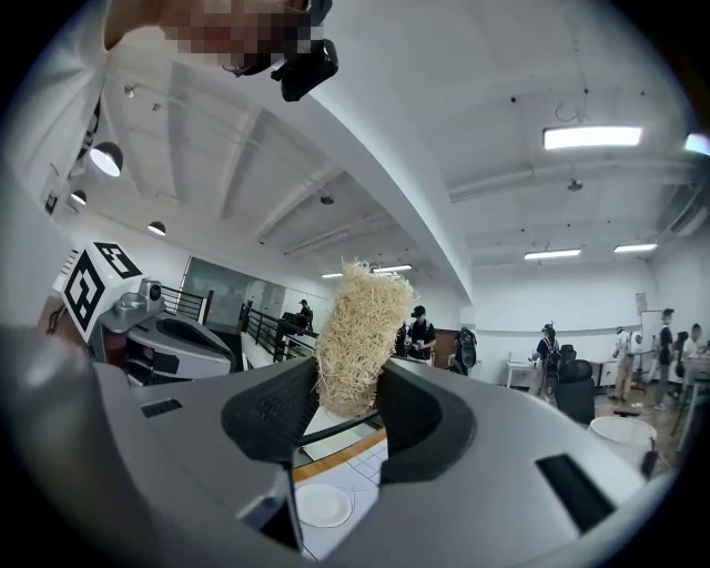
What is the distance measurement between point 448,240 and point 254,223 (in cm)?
549.0

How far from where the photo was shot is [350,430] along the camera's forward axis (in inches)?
55.37

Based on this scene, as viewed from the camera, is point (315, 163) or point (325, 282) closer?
point (315, 163)

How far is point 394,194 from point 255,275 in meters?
6.173

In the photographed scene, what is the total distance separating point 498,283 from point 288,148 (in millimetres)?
5397

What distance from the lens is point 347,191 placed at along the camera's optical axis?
2895mm

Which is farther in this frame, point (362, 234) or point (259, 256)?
point (259, 256)

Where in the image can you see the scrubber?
(359, 332)

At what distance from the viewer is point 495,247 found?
2988mm

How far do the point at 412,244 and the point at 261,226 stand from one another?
459.9cm

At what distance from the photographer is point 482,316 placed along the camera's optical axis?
3609 mm

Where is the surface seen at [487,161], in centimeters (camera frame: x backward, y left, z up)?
(-165.8, -188.6, 164.8)

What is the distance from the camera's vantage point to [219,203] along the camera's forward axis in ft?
12.312

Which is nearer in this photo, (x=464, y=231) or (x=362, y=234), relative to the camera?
(x=464, y=231)

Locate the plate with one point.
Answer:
(324, 505)

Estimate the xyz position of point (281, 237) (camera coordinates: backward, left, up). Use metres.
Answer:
(-5.353, 2.386, 1.420)

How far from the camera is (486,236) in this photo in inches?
118.63

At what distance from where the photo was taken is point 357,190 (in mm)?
2826

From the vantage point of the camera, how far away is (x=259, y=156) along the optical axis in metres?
2.381
